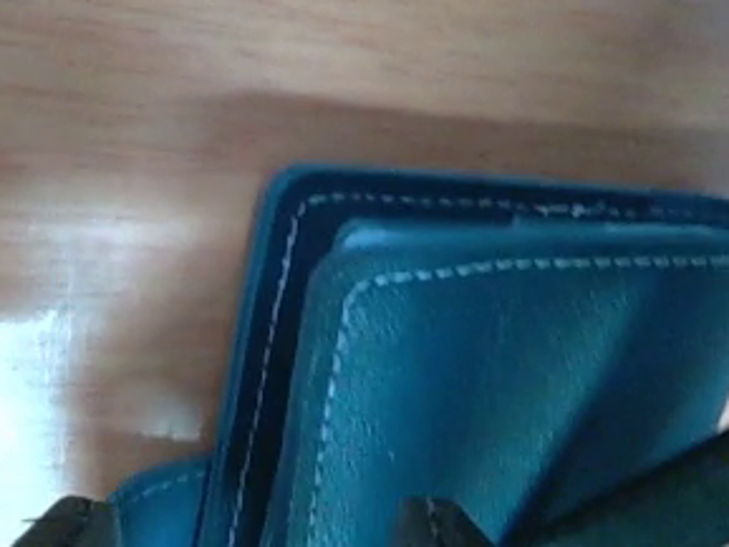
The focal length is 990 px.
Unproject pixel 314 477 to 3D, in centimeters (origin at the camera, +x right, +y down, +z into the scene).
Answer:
(-0.6, 2.3, 11.5)

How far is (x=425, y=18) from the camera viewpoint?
0.119m

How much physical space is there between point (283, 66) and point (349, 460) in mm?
46

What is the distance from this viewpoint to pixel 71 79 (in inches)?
4.06

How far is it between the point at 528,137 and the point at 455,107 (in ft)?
0.042

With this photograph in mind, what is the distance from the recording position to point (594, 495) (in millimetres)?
145

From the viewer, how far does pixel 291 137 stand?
0.118m

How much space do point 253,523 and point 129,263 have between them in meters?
0.037

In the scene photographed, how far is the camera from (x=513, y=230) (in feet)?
0.412

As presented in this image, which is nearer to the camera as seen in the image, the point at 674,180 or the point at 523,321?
the point at 523,321

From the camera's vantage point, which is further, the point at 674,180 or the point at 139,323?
the point at 674,180

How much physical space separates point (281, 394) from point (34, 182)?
39 mm

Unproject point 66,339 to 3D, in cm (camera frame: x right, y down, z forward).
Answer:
(-3.6, 0.8, 11.6)

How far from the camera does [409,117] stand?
124 millimetres

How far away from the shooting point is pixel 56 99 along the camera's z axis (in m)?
0.103

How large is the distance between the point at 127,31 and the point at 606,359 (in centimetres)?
7.4

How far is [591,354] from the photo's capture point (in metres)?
0.132

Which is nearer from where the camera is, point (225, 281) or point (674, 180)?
point (225, 281)

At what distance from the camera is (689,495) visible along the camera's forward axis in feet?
0.439

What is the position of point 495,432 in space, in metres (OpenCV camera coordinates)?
(0.016, 0.020, 0.129)

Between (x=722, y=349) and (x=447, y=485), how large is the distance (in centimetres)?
4.6
